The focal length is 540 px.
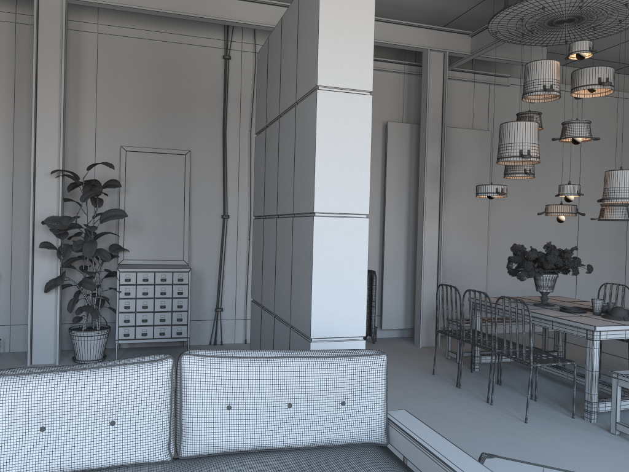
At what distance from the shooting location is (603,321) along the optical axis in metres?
4.59

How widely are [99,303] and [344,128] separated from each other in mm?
3862

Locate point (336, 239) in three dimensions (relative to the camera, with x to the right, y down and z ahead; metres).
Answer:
(0.14, 0.03, 3.58)

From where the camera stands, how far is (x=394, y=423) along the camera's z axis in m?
2.62

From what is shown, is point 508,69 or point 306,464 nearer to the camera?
point 306,464

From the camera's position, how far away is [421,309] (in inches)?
278

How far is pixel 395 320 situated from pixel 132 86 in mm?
4550

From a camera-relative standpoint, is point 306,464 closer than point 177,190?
Yes

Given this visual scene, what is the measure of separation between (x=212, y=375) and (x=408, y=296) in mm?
5471

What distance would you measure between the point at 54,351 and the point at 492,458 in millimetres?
4722

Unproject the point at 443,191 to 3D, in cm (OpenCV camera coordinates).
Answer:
(169, -58, 713)

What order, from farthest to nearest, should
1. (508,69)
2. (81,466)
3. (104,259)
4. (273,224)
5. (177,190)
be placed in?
(508,69)
(177,190)
(104,259)
(273,224)
(81,466)

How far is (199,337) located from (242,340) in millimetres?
555

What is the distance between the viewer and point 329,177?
3.56 m

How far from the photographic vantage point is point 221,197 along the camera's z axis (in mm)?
6948

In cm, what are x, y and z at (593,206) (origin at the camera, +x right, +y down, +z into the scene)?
(448, -47, 874)

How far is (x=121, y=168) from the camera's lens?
21.4 ft

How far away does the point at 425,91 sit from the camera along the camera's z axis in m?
7.06

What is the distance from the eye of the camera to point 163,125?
672 cm

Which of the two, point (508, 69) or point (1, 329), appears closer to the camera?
point (1, 329)

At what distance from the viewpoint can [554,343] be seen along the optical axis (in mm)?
6348

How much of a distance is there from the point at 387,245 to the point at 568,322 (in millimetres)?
3131

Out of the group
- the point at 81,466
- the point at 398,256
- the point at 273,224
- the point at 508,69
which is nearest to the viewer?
the point at 81,466
